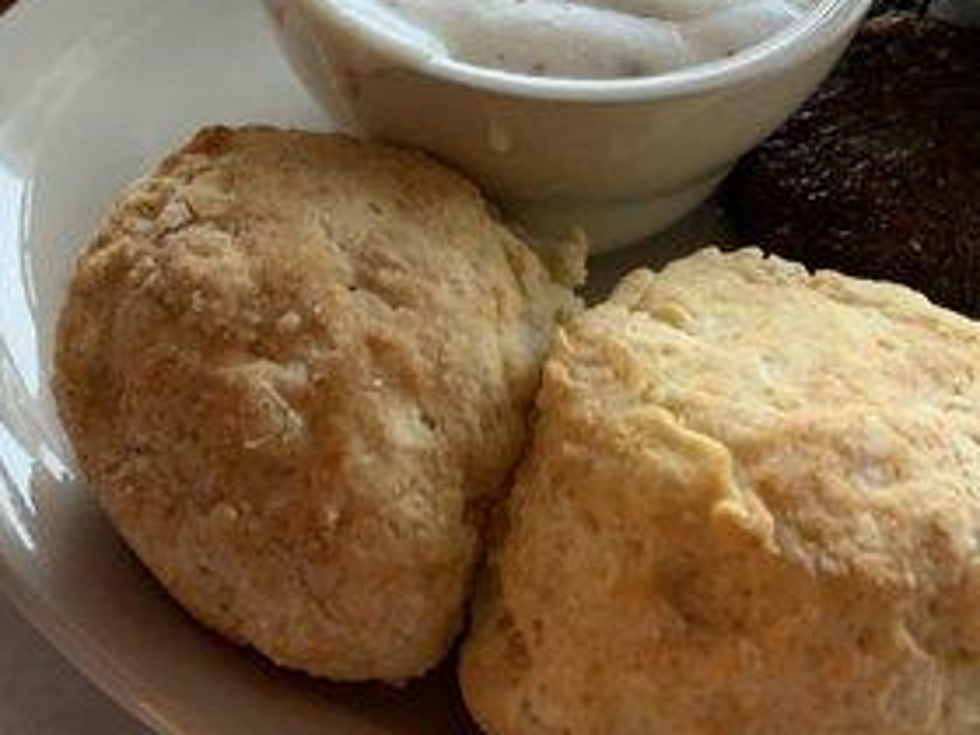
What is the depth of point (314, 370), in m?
0.186
